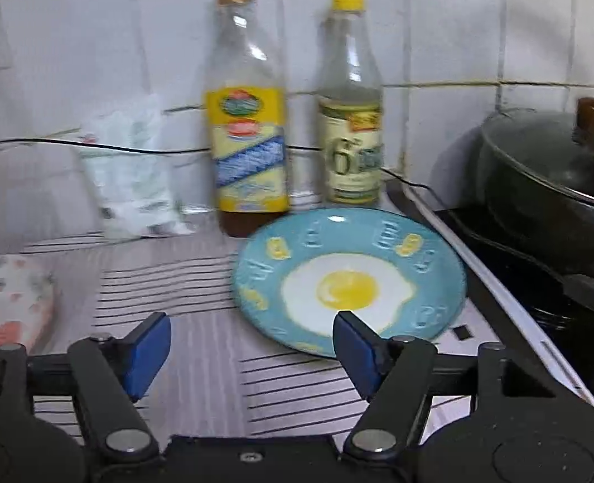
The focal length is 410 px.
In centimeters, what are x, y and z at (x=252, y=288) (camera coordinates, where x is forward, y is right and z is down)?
(31.8, -3.4, 3.6)

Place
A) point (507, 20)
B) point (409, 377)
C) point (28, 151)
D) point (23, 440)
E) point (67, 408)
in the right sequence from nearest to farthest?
1. point (23, 440)
2. point (409, 377)
3. point (67, 408)
4. point (28, 151)
5. point (507, 20)

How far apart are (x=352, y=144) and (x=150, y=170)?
7.46 inches

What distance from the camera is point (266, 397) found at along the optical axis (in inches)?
9.90

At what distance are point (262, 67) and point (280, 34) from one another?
7.4 cm

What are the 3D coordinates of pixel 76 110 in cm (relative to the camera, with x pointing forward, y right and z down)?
(35.7, -22.1, -13.2)

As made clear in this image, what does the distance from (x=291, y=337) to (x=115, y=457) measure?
23.5 cm

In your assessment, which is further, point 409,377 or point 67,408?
point 67,408

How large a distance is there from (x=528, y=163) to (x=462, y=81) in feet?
0.546

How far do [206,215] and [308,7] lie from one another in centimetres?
24.5

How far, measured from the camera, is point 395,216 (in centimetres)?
37.6

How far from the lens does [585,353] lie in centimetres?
31.7

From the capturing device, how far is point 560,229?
30.0cm

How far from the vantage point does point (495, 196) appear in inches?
14.36

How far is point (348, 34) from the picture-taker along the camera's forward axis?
32.7cm

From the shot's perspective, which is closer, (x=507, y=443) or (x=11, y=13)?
(x=507, y=443)

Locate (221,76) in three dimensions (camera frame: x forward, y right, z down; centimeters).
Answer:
(32.8, -6.2, -14.1)

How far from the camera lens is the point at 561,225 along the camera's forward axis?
0.974 ft

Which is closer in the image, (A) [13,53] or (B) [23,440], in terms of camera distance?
(B) [23,440]

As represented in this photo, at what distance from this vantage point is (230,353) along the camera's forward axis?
0.927 ft

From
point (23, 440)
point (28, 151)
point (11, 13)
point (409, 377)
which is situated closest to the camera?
point (23, 440)

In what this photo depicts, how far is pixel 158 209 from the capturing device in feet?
1.249

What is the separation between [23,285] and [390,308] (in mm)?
328
